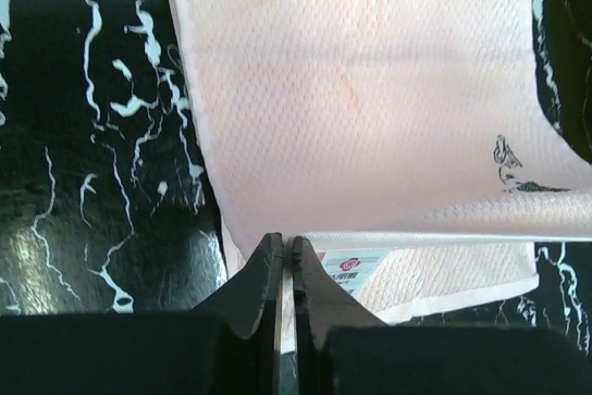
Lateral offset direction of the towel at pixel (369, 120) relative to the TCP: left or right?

Should be right.

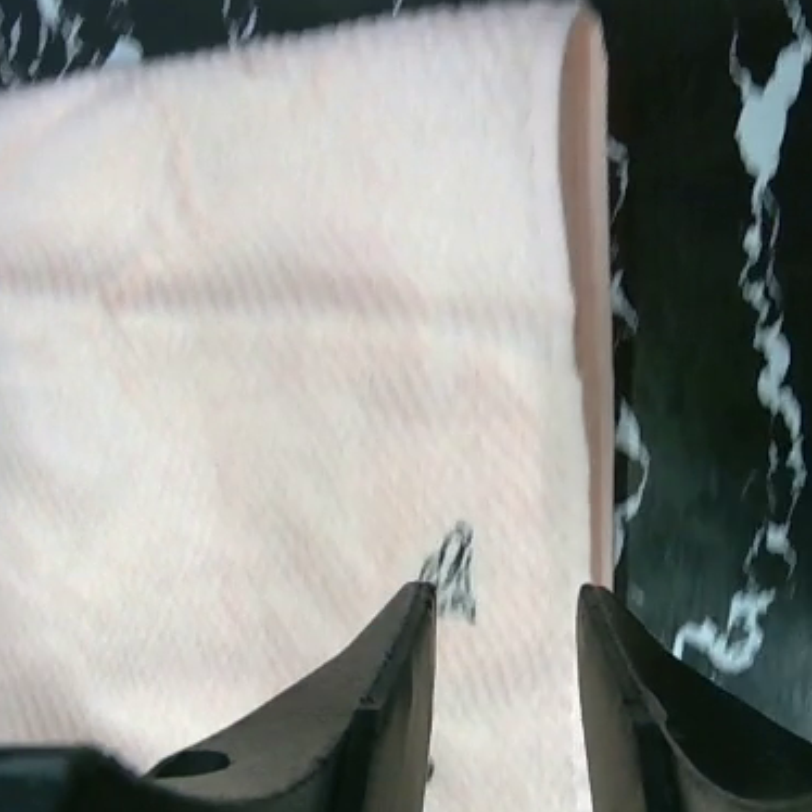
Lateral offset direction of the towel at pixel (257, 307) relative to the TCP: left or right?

Should be left.

